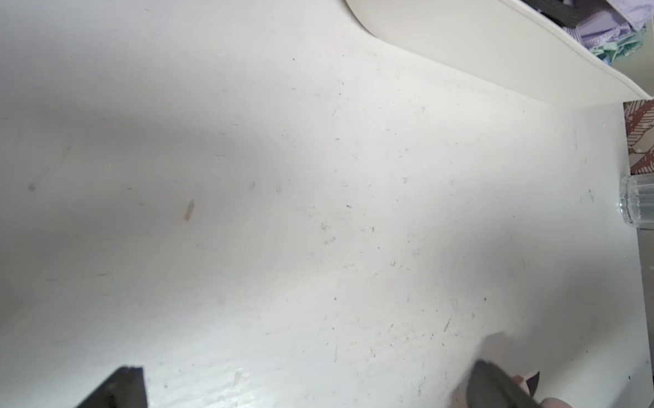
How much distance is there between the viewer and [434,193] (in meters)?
0.254

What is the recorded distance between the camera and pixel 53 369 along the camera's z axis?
0.387 ft

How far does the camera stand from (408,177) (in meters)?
0.237

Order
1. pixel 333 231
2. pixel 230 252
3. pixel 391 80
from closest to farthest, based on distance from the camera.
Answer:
pixel 230 252, pixel 333 231, pixel 391 80

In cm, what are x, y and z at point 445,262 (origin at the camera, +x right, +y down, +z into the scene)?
(7.9, 3.6, 25.9)

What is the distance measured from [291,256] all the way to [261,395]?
0.056 m

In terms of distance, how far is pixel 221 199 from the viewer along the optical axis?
0.155 m

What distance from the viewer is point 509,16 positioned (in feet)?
0.564

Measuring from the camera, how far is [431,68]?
0.257 metres

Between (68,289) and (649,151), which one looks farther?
(649,151)

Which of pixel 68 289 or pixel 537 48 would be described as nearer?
pixel 68 289

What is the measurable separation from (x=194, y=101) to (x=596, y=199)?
50.2cm

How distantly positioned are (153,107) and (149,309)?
7.1 centimetres

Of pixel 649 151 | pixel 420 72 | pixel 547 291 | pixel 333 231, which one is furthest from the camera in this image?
pixel 649 151

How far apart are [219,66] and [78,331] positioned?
0.106 meters

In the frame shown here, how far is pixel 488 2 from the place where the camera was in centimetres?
16.2

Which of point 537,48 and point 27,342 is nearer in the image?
point 27,342

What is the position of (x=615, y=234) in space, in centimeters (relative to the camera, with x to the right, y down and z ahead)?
(37.5, 3.4, 51.3)

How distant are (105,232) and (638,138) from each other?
777 mm

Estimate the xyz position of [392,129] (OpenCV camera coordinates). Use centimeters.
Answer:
(3.9, -4.4, 22.8)

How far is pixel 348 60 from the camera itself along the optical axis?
0.675 ft

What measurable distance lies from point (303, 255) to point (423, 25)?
0.126 m

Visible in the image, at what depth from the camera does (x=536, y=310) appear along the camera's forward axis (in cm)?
34.7
